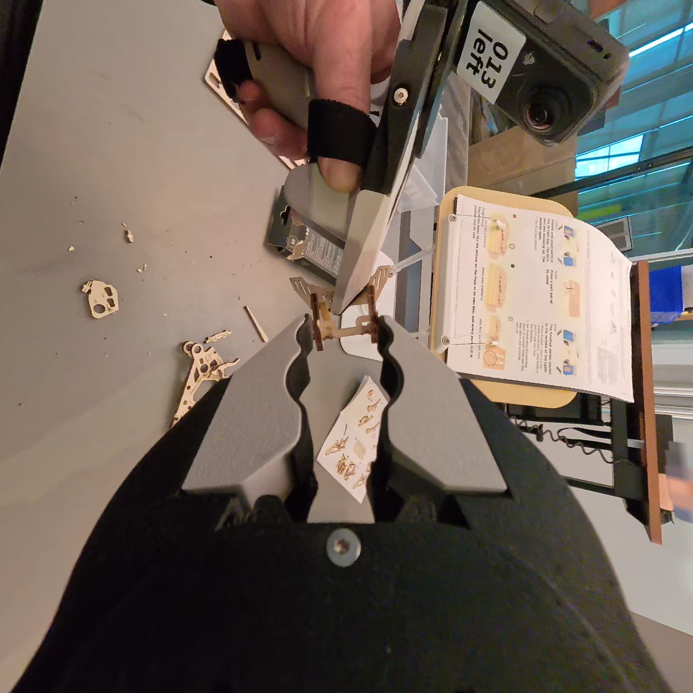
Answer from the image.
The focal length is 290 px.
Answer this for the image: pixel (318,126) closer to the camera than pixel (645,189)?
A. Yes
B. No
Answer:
A. Yes
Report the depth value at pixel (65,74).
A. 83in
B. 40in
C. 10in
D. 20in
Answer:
C. 10in
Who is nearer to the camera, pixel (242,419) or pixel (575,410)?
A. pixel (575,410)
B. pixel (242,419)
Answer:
B. pixel (242,419)
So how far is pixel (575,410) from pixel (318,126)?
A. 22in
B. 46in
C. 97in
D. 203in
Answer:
C. 97in
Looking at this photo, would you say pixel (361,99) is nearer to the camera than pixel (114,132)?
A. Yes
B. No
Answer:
A. Yes
